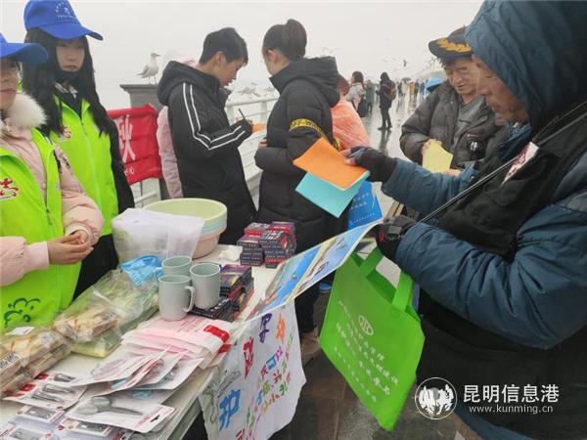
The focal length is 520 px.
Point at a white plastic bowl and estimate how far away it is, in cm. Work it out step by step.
Pixel: (198, 210)
Edges: (156, 201), (221, 233)
Apparent size = √((221 − 156)² + (233 − 201)²) = 72 px
Physical size ≈ 26.1 cm
Distance from the camera = focal length × physical size ÷ apparent size = 520 × 26.1 ÷ 72 = 188.5 cm
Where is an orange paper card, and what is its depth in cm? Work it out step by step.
Pixel: (329, 165)
Edges: (303, 154), (358, 179)
Apparent size = √((358 − 303)² + (179 − 154)²) = 60 px
Physical size ≈ 16.7 cm
Distance from the camera = focal length × physical size ÷ apparent size = 520 × 16.7 ÷ 60 = 144.7 cm
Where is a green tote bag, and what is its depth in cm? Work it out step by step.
Pixel: (373, 336)
Edges: (355, 254), (390, 428)
Apparent size = √((390 − 355)² + (428 − 254)²) = 177 px
Physical size ≈ 40.9 cm
Distance from the camera = focal length × physical size ÷ apparent size = 520 × 40.9 ÷ 177 = 120.2 cm
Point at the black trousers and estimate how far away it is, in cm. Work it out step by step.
Pixel: (97, 264)
Edges: (74, 297), (112, 240)
Apparent size = √((112 − 74)² + (297 − 240)²) = 69 px
Physical size ≈ 24.9 cm
Distance from the camera = focal length × physical size ÷ apparent size = 520 × 24.9 ÷ 69 = 187.7 cm
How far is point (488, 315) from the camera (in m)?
1.02
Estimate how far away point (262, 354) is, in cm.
153.6
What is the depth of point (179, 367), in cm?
114.6
